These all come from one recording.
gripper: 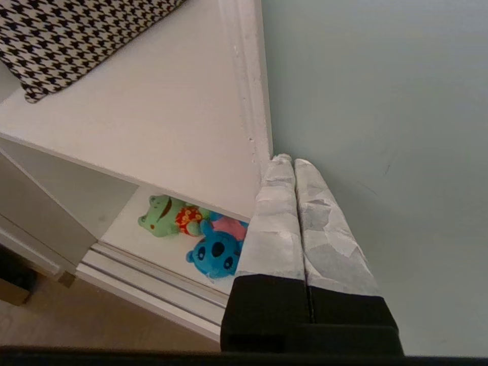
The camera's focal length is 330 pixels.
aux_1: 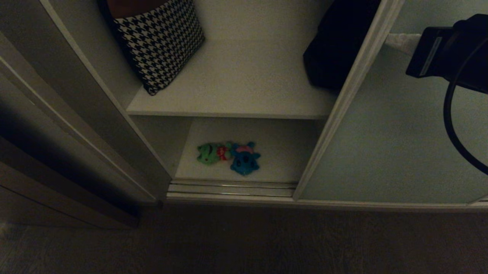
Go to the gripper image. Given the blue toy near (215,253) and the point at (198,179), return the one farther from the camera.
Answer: The blue toy near (215,253)
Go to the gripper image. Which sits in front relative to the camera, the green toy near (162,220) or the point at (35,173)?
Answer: The point at (35,173)
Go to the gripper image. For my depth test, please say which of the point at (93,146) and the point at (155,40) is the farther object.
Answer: The point at (155,40)
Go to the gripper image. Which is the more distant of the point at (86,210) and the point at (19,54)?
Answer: The point at (86,210)
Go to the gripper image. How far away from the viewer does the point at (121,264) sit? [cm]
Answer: Around 92.6cm
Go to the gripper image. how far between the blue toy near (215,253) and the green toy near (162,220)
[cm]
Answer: Around 18.1cm
